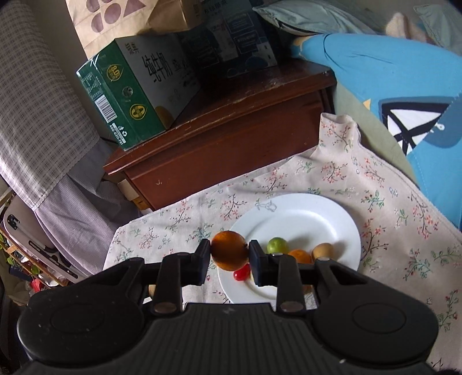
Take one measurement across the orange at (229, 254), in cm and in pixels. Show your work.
Real size ≈ 2.8 cm
Endpoints: (229, 230), (229, 271)
Size in the image = 271 − 230 = 41 px
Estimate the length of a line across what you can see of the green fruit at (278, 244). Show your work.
Real size ≈ 2.9 cm
Endpoints: (266, 246), (288, 244)
Size in the image = √((288 − 266)² + (246 − 244)²) = 22 px
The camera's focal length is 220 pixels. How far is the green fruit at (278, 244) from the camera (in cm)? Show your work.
Distance = focal length × real size / size in the image = 220 × 2.9 / 22 = 29.0 cm
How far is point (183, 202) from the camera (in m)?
0.478
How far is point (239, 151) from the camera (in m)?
0.416
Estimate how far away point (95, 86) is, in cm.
30.4
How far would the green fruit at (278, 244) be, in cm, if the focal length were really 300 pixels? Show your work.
Distance = focal length × real size / size in the image = 300 × 2.9 / 22 = 39.5 cm
